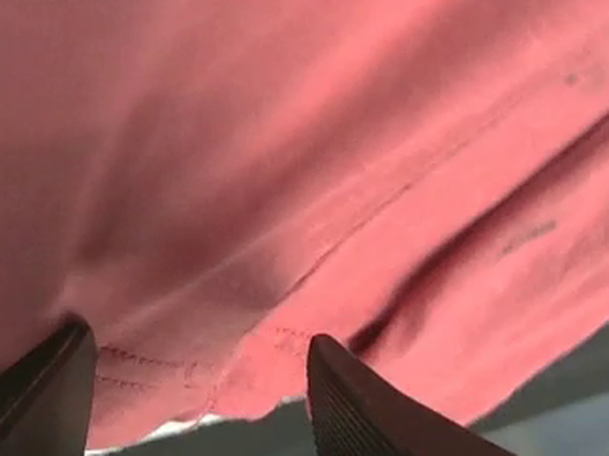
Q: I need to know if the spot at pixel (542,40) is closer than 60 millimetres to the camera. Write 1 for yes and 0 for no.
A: 0
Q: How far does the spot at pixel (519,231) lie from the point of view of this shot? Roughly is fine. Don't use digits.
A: one hundred eighty-one millimetres
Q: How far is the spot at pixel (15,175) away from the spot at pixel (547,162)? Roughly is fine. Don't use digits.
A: one hundred twenty millimetres
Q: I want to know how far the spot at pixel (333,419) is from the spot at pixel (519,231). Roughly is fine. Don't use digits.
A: eighty-nine millimetres
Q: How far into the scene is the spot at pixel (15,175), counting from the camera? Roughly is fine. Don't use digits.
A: ninety-nine millimetres
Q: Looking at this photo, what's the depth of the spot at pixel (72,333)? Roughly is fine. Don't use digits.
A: one hundred twenty-nine millimetres
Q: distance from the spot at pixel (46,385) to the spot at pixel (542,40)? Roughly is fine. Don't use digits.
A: ninety-eight millimetres
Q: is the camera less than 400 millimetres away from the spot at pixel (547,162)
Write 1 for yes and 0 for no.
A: 1
